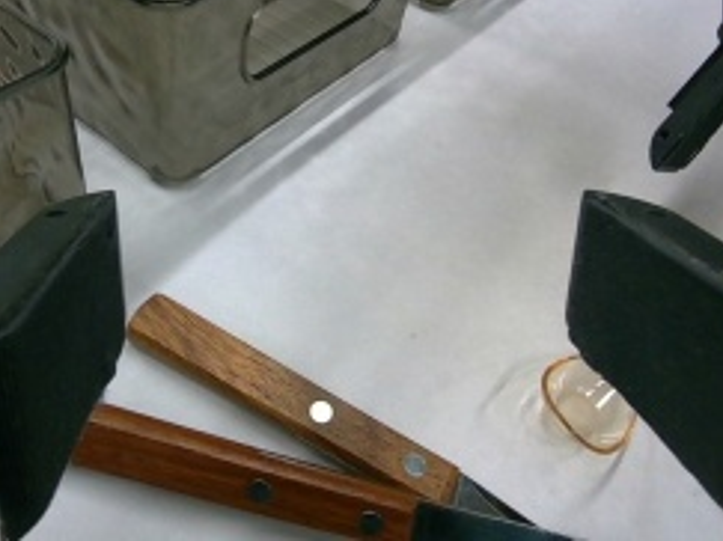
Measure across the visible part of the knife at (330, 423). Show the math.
Real span ≈ 1.3 cm
Endpoints: (317, 446), (343, 402)
Span in pixels = √((343 - 317)² + (446 - 402)²) = 51 px
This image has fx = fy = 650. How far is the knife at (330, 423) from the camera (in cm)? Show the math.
Depth = focal length × real span / span in pixels = 650 × 1.3 / 51 = 16.6 cm
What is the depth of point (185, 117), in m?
0.213
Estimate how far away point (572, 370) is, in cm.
19.8
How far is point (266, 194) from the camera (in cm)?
23.7
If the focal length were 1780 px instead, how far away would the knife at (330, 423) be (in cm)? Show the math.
Depth = focal length × real span / span in pixels = 1780 × 1.3 / 51 = 45.4 cm
